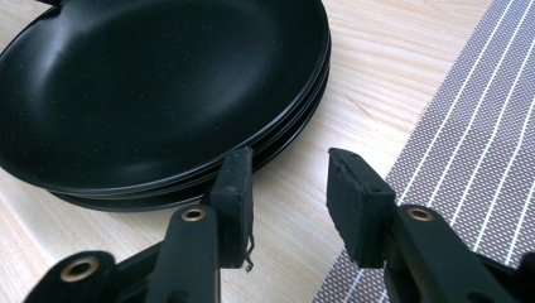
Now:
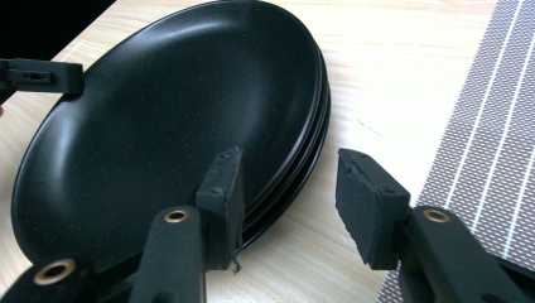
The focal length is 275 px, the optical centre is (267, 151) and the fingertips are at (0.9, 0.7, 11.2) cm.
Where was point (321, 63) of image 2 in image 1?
[328, 39]
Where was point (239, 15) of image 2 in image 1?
out of view
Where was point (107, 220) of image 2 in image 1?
[89, 143]
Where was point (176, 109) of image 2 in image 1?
[171, 52]
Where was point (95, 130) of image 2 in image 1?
[81, 56]
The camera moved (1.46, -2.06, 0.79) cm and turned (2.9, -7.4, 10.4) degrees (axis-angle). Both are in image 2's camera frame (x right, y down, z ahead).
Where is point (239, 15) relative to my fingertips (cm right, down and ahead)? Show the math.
Match in image 1: out of view, so can't triangulate
Estimated depth: about 21.7 cm
Right of the camera = (x - centre x) * depth / focal length = (239 - 267) * 21.7 / 275 = -2.2 cm
Down from the camera = (y - centre y) * depth / focal length = (15 - 151) * 21.7 / 275 = -10.7 cm
From the fingertips = (right, down, depth) - fingertips = (-2.2, -10.7, 21.7) - (0.9, 0.7, 11.2) = (-3.1, -11.4, 10.5) cm
Between the fingers? no
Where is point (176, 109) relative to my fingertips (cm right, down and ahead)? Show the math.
Match in image 1: (171, 52)
Lens distortion: small
Corrected for the turn = (171, 52) rotated by (-2.9, 7.4, -10.4) degrees = (196, 86)
Parallax in y = 86 - 109 = -23 px
Pixels from centre = 86 - 151 = -65 px
Depth = (focal length * move down - pixels from centre * move ahead) / parallax = (275 * (-2.06) - (-65) * 0.79) / (-23) = (-566.5 - (-51.35)) / (-23) = -515.15 / (-23) = 22.4 cm
Right of the camera = (x - centre x) * depth / focal length = (176 - 267) * 22.4 / 275 = -7.4 cm
Down from the camera = (y - centre y) * depth / focal length = (109 - 151) * 22.4 / 275 = -3.4 cm
From the fingertips = (right, down, depth) - fingertips = (-7.4, -3.4, 22.4) - (0.9, 0.7, 11.2) = (-8.3, -4.1, 11.2) cm
Between the fingers? no
